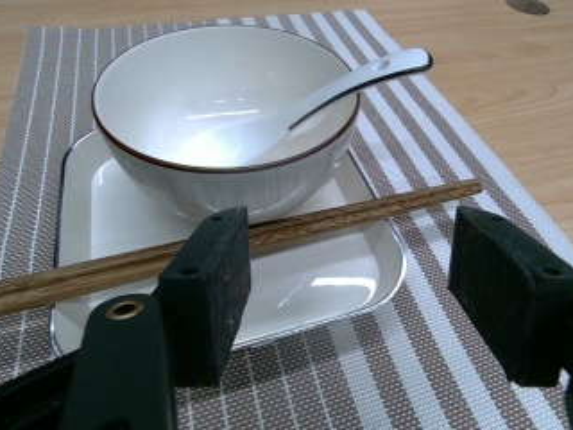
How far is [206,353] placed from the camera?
0.241ft

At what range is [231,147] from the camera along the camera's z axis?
208 mm

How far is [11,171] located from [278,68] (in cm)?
16.3

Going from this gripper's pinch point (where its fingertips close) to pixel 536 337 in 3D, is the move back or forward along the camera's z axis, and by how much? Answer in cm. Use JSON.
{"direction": "back", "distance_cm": 4.4}

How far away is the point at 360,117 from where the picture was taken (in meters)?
0.276

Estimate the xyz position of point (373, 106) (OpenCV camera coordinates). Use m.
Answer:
(0.065, -0.080, 0.285)

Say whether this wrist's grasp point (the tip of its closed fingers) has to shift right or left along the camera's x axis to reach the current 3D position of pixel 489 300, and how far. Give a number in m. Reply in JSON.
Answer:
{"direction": "right", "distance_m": 0.026}

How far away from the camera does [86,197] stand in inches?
8.43

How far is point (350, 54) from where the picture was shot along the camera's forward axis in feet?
1.088

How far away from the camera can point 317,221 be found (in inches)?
7.26

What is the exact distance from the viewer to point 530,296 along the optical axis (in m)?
0.067

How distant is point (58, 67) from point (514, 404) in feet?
1.172

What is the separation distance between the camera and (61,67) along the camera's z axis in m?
0.301

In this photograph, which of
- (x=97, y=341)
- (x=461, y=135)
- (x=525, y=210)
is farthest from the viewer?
(x=461, y=135)

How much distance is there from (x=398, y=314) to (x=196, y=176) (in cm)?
11.2

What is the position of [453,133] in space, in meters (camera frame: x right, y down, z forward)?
(0.120, -0.058, 0.269)

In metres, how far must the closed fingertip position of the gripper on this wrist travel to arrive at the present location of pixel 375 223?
0.092

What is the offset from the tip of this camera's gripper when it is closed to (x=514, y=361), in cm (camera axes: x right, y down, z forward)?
(2.7, 2.1, -4.1)

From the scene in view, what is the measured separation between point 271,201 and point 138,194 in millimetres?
99

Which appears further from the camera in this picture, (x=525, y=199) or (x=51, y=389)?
(x=525, y=199)

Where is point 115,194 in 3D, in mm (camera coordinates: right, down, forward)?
(-93, -11, 220)

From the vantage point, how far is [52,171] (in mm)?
234

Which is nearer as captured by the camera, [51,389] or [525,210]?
[51,389]

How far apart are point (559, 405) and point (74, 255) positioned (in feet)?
0.732

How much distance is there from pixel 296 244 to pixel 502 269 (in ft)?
0.431

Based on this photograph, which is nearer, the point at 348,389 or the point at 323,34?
the point at 348,389

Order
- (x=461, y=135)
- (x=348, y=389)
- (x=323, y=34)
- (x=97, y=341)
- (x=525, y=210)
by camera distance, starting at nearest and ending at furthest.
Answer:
(x=97, y=341)
(x=348, y=389)
(x=525, y=210)
(x=461, y=135)
(x=323, y=34)
